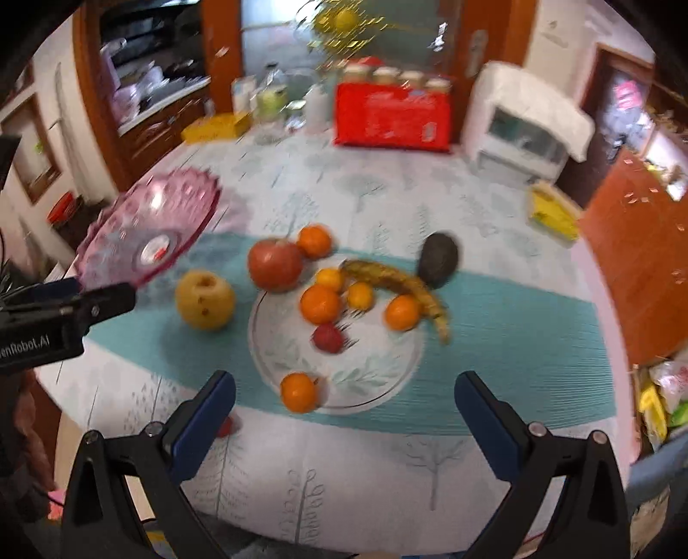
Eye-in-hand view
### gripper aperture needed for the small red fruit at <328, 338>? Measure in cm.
3.4 cm

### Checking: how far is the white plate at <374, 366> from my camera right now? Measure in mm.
274 mm

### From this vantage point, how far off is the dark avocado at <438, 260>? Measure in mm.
307 mm

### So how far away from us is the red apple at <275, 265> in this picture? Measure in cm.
27.9 cm

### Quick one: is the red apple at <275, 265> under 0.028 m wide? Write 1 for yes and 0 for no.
0

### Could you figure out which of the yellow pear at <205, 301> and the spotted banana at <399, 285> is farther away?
the spotted banana

